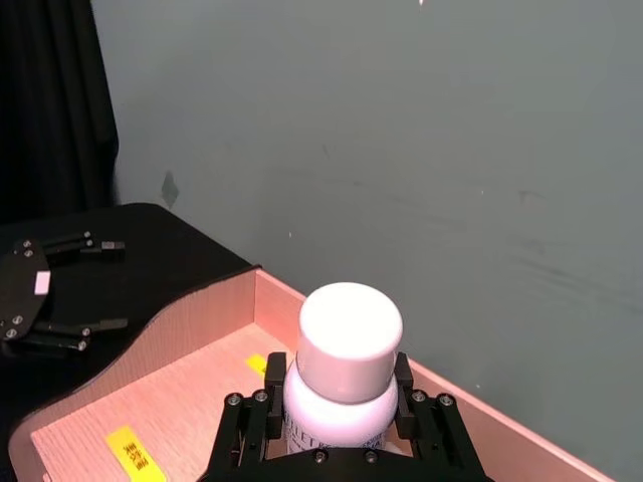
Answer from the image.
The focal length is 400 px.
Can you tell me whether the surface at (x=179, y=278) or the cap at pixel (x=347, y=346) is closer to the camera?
the cap at pixel (x=347, y=346)
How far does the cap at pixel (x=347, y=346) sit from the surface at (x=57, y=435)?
around 22.1 centimeters
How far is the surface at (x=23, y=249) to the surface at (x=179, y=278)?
around 27.1 centimeters
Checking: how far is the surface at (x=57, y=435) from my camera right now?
around 23.6 centimeters
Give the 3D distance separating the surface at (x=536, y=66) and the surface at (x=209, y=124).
around 46.7 centimeters
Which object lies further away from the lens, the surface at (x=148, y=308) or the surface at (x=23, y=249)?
the surface at (x=148, y=308)
